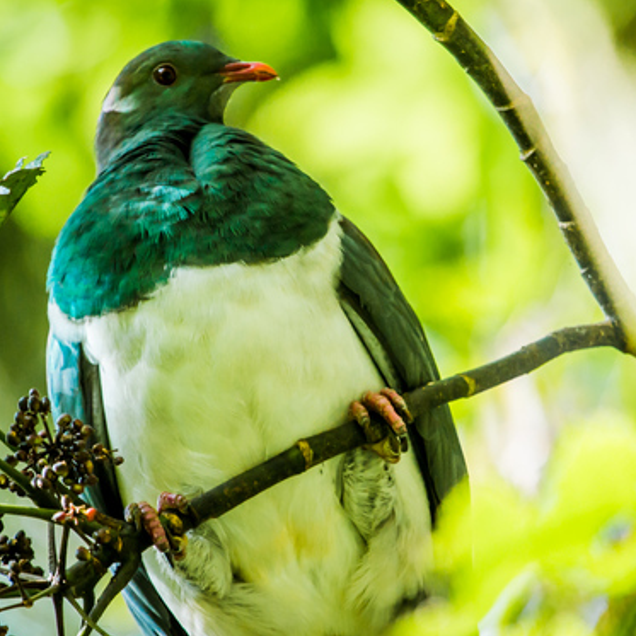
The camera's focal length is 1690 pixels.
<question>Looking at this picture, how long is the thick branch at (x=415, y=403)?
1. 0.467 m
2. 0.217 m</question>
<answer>2</answer>
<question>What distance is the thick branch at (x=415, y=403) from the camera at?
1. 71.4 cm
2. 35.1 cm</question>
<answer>1</answer>
